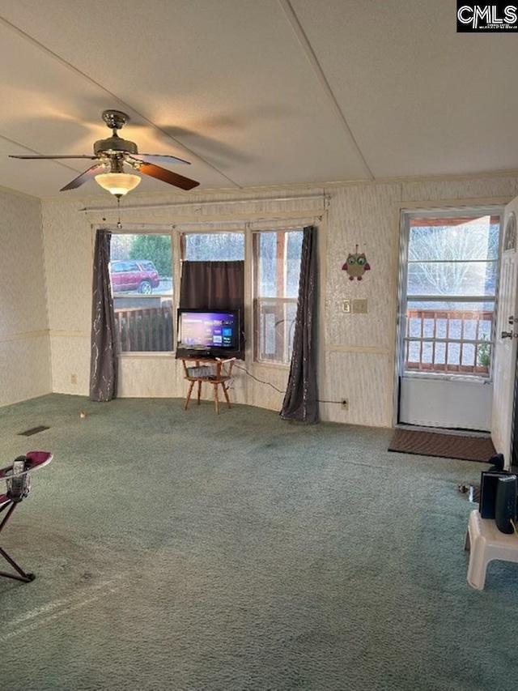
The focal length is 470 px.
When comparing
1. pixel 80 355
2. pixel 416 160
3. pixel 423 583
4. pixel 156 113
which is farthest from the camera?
pixel 80 355

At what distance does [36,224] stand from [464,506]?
523 cm

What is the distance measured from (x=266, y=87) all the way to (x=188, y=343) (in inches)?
123

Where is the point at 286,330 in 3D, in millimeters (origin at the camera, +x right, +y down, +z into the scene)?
(285, -153, 4965)

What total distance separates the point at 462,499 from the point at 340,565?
115 cm

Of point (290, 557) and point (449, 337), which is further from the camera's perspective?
point (449, 337)

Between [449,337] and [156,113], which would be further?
[449,337]

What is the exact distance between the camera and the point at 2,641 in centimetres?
183

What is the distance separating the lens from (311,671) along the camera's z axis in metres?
1.69

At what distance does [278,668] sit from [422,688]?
0.50 metres

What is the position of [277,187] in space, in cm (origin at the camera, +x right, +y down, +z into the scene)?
(18, -156, 469)

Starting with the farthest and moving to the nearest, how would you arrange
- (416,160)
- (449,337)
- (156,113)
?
1. (449,337)
2. (416,160)
3. (156,113)

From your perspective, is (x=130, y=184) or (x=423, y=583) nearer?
(x=423, y=583)

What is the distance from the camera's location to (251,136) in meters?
3.12

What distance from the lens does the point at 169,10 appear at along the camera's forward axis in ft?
5.75

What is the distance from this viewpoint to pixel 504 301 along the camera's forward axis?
3.71 m

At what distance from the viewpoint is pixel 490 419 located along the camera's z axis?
4293 millimetres

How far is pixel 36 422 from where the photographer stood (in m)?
4.65

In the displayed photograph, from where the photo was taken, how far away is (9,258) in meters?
5.16

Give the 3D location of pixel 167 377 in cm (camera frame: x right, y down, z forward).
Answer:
(-107, 37, 555)

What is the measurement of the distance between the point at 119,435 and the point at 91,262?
2264 mm

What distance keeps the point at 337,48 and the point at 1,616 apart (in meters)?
2.78

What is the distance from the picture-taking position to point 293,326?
16.1 feet
